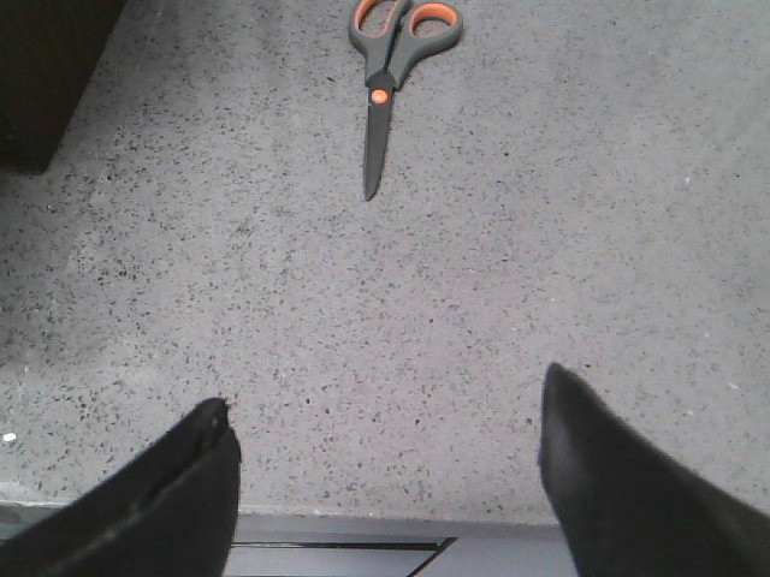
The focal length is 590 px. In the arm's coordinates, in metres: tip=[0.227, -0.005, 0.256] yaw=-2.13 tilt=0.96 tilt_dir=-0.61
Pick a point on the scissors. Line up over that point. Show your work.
Scissors: pixel (391, 51)
Where the gripper would land: (371, 564)
Error right in the image ≈ 0.013 m
Error up in the image ≈ 0.319 m
Image right, in the arm's axes = (cos(yaw), sin(yaw)) = (cos(-2.13), sin(-2.13)) = (-0.531, -0.848)
Image up, in the arm's axes = (-sin(yaw), cos(yaw)) = (0.848, -0.531)
Move = error right × image right + error up × image up = 0.013 × (-0.531, -0.848) + 0.319 × (0.848, -0.531) = (0.264, -0.180) m
Goal = tip + move = (0.227, -0.005) + (0.264, -0.180) = (0.491, -0.185) m
Length of the move = √(0.264² + (-0.180)²) = 0.320 m
Already lined up (within 0.02 m)? 0.320 ≥ 0.02, so no
